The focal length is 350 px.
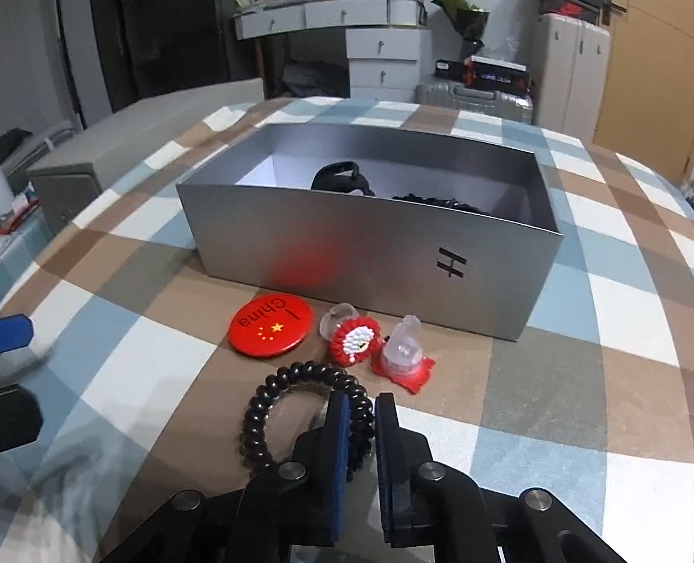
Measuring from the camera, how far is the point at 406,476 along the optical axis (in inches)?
2.87

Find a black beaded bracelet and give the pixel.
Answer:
(286, 401)

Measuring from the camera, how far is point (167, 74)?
5.508 ft

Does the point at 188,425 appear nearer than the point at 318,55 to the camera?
Yes

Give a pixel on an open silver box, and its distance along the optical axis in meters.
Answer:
(370, 255), 0.149 meters

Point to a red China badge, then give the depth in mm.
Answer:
(272, 325), 161 mm

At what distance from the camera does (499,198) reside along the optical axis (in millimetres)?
201

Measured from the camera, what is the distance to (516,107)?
3.506ft

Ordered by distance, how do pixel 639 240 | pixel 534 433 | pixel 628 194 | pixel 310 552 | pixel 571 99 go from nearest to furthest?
pixel 310 552
pixel 534 433
pixel 639 240
pixel 628 194
pixel 571 99

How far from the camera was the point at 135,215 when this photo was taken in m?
0.279

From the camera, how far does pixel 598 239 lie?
21.5 cm

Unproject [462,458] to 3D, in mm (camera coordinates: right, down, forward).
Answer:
(44, 67, 114)

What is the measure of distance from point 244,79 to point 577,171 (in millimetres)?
1929

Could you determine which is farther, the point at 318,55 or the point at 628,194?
the point at 318,55

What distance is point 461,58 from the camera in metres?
1.459

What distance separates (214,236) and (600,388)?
8.36 inches

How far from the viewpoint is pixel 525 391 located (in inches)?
5.20

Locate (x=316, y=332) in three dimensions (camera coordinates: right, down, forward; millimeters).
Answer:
(-15, 25, 164)

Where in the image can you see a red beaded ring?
(353, 339)

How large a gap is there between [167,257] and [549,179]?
343 mm

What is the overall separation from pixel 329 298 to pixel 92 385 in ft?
0.465
